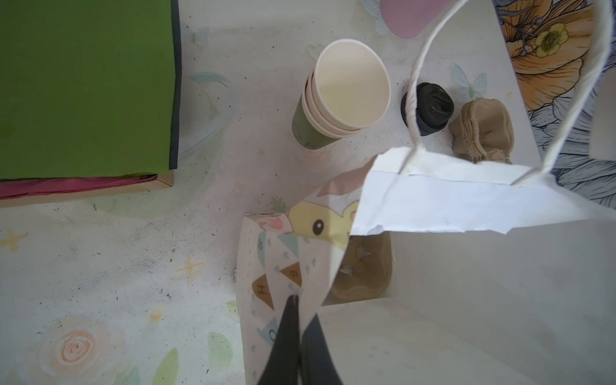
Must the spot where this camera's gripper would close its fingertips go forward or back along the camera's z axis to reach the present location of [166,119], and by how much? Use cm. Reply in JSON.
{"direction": "forward", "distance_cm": 14.2}

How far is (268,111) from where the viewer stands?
34.0 cm

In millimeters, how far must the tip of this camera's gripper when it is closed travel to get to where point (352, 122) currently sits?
175

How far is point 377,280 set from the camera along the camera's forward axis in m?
0.31

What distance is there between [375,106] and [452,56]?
1.304ft

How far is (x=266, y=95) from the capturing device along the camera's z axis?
1.121 ft

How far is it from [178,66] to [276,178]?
0.582ft

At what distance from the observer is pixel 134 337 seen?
0.860 feet

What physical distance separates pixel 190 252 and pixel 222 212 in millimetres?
62

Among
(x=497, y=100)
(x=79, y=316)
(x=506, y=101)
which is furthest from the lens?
(x=506, y=101)

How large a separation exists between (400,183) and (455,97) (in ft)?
1.62

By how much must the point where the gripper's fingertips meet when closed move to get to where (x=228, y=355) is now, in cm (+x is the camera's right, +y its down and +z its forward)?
(-9.5, 16.3, 19.5)

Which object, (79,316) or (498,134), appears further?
(498,134)

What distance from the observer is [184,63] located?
0.31 m

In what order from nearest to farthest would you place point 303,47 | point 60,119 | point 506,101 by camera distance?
point 60,119
point 303,47
point 506,101

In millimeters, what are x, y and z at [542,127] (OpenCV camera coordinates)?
(643, -143, 573)

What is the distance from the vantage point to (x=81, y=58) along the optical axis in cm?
22.9

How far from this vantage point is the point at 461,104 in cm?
46.7

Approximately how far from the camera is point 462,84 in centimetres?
47.4

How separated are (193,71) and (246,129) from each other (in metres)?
0.11

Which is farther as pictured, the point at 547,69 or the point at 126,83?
the point at 547,69

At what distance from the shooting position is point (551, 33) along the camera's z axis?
0.52 metres

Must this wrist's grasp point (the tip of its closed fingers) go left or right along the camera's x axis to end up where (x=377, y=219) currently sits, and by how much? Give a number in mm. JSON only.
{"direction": "right", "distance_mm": 41}

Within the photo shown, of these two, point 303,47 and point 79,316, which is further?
point 303,47

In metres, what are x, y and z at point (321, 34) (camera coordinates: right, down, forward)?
(0.038, -0.250, 0.384)

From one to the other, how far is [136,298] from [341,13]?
1.738 feet

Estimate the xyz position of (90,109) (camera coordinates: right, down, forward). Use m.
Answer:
(-0.223, -0.075, 0.229)
